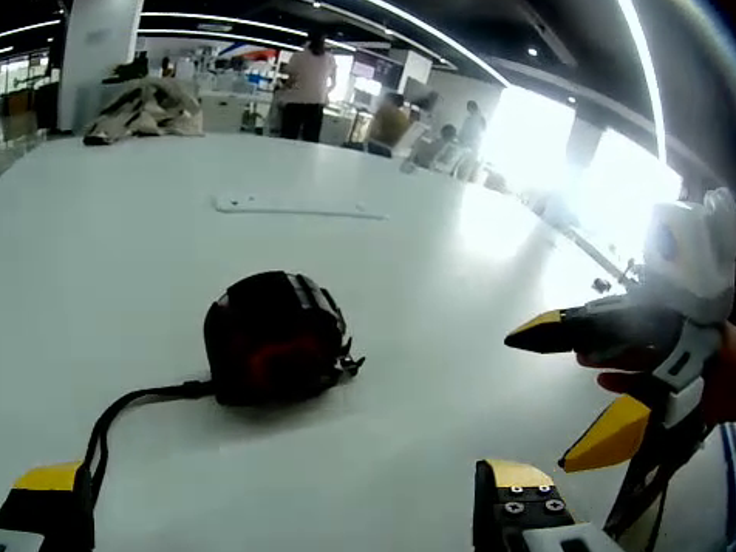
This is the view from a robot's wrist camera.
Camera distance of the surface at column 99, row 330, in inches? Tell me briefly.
I'd say 7.5 inches.
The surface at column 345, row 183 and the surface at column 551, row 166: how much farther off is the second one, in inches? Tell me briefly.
My estimate is 148.6 inches.
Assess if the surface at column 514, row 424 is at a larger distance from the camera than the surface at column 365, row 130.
Nope
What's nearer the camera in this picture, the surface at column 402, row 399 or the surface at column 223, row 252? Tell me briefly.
The surface at column 402, row 399 is in front.
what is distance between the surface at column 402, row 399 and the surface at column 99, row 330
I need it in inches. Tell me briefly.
Around 10.0 inches, point to point.
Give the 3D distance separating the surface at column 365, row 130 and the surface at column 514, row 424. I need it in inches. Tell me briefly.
Roughly 145.6 inches in a straight line.
